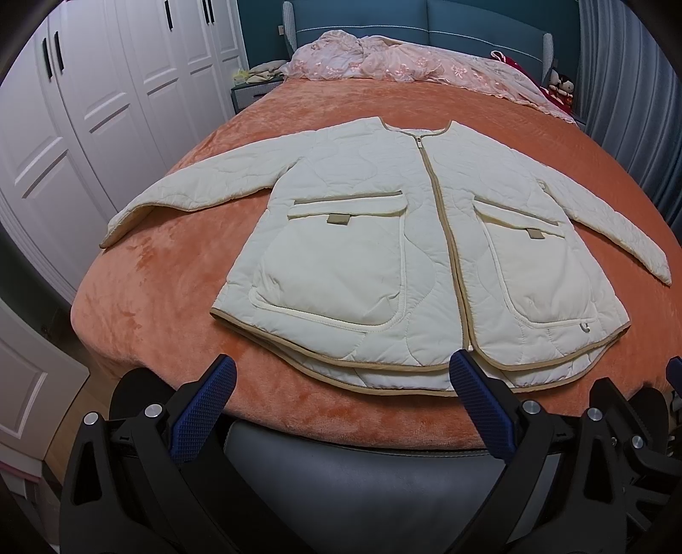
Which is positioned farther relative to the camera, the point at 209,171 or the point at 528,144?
the point at 528,144

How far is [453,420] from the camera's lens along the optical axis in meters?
0.19

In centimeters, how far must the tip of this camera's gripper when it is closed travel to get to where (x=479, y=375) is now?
7.0

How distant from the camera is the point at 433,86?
3.121 ft

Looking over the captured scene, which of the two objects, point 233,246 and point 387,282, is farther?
point 233,246

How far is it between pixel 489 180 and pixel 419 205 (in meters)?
0.16

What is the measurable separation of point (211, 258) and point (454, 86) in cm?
138.5

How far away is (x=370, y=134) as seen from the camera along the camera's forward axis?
1.598ft

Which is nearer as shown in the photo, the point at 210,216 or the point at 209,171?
the point at 210,216

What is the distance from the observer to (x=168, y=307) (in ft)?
0.87

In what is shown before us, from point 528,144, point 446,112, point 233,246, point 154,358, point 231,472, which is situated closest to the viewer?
point 231,472

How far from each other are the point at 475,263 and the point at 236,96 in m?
1.96

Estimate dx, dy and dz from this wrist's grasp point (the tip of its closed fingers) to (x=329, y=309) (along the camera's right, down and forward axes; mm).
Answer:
(-10, -7, 100)

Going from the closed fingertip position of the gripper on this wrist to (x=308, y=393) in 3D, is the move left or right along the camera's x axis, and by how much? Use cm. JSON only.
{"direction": "left", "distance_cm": 2.8}

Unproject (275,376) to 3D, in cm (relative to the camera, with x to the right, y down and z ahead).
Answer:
(-5.9, 8.9, 22.1)

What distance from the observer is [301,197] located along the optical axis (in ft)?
1.17

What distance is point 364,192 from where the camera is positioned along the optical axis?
0.35 meters

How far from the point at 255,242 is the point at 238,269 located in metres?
0.05

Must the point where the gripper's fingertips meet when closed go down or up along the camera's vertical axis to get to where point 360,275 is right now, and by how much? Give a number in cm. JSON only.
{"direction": "up", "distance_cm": 3.6}

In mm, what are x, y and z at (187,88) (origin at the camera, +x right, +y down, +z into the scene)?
(-881, -1087, 1021)

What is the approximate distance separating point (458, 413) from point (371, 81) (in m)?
1.33

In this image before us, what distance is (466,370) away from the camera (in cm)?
9.0

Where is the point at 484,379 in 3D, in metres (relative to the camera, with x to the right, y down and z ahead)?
(0.053, 0.037, 0.082)

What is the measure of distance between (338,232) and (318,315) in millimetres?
106

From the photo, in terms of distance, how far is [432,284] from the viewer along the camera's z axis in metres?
0.24

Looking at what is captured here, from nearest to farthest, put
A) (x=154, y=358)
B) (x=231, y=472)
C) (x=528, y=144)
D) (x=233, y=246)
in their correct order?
(x=231, y=472) → (x=154, y=358) → (x=233, y=246) → (x=528, y=144)

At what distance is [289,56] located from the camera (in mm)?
1337
